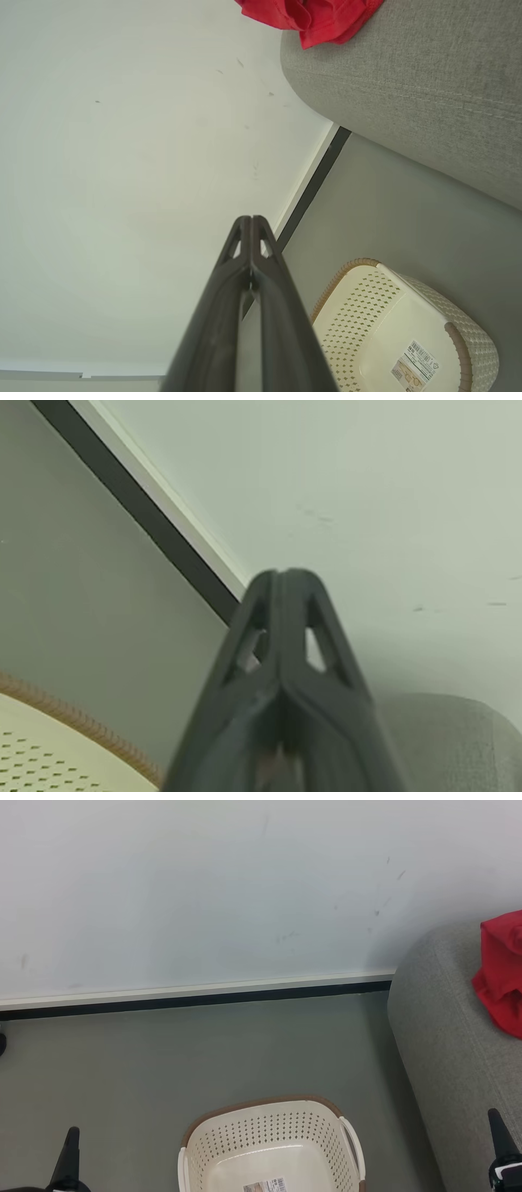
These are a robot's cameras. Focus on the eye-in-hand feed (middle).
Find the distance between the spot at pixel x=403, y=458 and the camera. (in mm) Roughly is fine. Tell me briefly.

I'd estimate 664 mm.

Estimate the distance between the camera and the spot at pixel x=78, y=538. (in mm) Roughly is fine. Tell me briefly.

I'd estimate 706 mm.

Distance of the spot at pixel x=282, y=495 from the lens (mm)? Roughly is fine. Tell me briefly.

The spot at pixel x=282, y=495 sits about 714 mm away.

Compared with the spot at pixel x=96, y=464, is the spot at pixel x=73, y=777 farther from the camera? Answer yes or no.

no

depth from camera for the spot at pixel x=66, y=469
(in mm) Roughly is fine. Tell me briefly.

I'd say 717 mm.

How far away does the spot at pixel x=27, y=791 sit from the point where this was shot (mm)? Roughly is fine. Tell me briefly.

Roughly 510 mm from the viewpoint.

